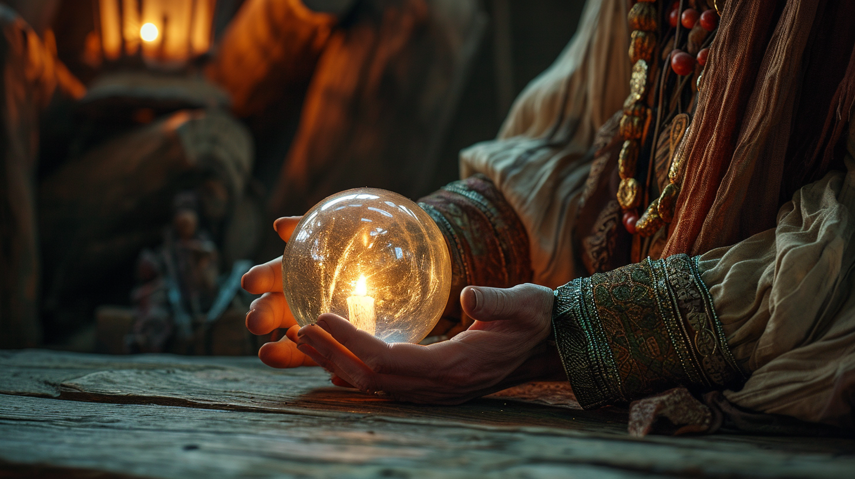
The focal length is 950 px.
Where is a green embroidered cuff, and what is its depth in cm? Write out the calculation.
Location: (641, 333)
Edge pixels: (554, 329), (725, 338)
Size in pixels = √((725 − 554)² + (338 − 329)²) = 171 px
Real size ≈ 11.8 cm
Distance = focal length × real size / size in pixels = 950 × 11.8 / 171 = 65.6 cm
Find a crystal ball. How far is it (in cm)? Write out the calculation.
Location: (367, 265)
Edge pixels: (287, 243), (450, 287)
Size in pixels = √((450 − 287)² + (287 − 243)²) = 169 px
Real size ≈ 12.1 cm
Distance = focal length × real size / size in pixels = 950 × 12.1 / 169 = 68.0 cm
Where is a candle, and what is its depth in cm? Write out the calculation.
Location: (362, 308)
Edge pixels: (359, 276), (369, 334)
Size in pixels = √((369 − 359)² + (334 − 276)²) = 59 px
Real size ≈ 4.2 cm
Distance = focal length × real size / size in pixels = 950 × 4.2 / 59 = 67.6 cm
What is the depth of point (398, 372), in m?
0.656
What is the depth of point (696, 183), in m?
0.697
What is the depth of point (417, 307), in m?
0.687
